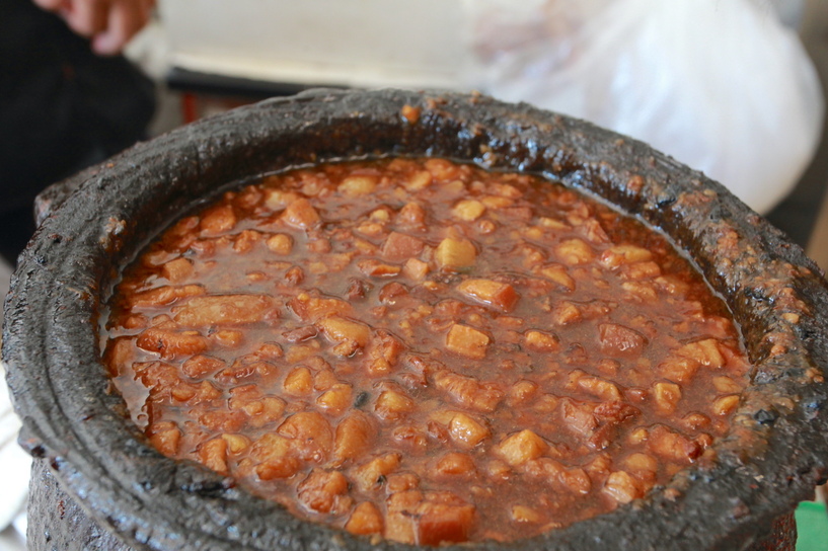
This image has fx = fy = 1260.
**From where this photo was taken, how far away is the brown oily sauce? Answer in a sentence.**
The camera is 19.9 inches from the brown oily sauce.

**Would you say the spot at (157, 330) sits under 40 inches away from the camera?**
yep

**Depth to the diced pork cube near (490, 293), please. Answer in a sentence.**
The diced pork cube near (490, 293) sits about 20.9 inches away.

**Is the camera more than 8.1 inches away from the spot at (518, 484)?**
yep

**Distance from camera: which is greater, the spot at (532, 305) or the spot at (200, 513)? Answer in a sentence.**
I think the spot at (532, 305).

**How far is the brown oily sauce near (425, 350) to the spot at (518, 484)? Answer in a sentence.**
That's roughly 3.1 inches.

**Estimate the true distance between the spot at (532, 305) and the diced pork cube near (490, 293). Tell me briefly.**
Just about 0.8 inches.

